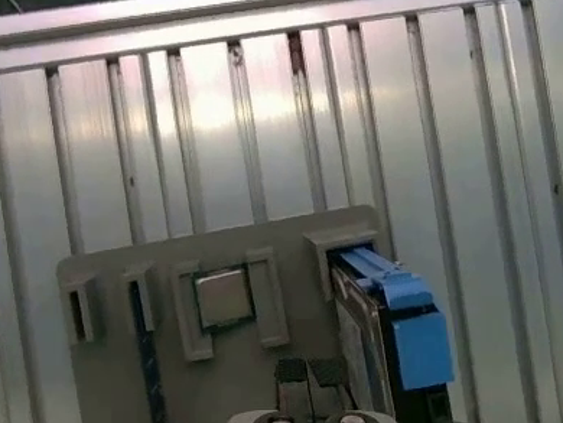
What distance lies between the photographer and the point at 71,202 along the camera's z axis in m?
0.373

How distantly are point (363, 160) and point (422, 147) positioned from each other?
0.133ft

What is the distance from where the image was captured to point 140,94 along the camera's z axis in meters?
0.368

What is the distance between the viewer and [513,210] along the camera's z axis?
0.386 metres

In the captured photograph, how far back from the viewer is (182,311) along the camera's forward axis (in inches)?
14.05

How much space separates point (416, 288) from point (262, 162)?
0.178 m

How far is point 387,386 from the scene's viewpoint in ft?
0.747

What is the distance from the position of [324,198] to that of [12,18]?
23.5 cm

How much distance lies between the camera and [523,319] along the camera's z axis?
0.391 m

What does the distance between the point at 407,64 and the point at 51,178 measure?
246mm

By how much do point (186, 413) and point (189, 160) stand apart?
16.0cm

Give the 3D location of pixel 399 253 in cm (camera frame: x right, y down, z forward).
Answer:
(7.7, 2.7, 38.2)

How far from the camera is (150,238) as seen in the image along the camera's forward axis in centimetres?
37.2

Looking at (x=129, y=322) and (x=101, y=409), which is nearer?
(x=129, y=322)

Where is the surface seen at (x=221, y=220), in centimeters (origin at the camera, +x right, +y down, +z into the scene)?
(-3.9, 0.5, 37.4)

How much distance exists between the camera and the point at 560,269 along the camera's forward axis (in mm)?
390

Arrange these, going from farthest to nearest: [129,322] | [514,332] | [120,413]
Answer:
[514,332]
[120,413]
[129,322]

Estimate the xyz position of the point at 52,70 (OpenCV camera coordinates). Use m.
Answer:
(-0.151, -0.093, 0.367)

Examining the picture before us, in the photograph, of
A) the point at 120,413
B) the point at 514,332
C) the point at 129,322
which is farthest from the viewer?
the point at 514,332

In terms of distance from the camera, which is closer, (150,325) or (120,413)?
(150,325)

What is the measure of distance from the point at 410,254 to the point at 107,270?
196 mm

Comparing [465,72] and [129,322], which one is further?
[465,72]

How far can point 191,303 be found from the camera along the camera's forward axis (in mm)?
359
